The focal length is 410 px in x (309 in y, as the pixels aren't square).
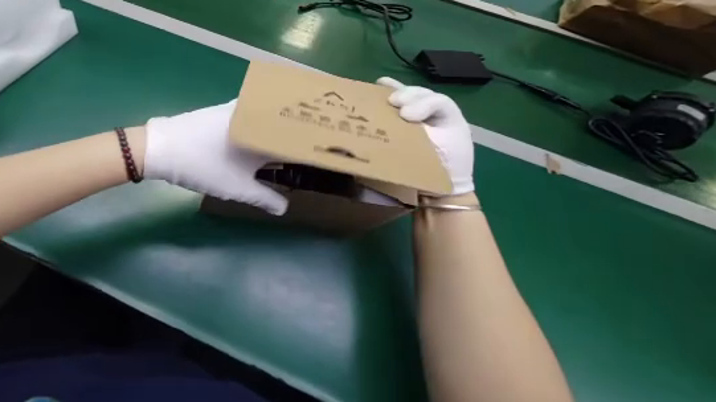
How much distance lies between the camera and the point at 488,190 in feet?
1.963

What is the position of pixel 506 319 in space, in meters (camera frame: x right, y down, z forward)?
(0.097, 0.101, 0.392)

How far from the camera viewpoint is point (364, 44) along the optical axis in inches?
28.55

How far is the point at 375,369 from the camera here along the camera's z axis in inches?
19.61

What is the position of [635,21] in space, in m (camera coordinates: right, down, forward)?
(0.521, -0.447, 0.848)

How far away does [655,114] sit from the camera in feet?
2.242

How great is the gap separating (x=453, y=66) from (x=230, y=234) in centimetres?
44.8

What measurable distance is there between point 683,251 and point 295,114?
1.832 feet

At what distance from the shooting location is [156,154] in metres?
0.257

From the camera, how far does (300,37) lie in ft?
8.576

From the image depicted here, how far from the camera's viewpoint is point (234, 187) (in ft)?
0.946

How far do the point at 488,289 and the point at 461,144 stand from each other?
144 mm

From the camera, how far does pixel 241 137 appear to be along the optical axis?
0.259 m

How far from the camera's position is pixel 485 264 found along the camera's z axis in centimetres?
40.5

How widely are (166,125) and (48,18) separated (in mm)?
334

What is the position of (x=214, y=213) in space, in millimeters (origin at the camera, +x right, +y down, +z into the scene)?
(-146, 23, 440)
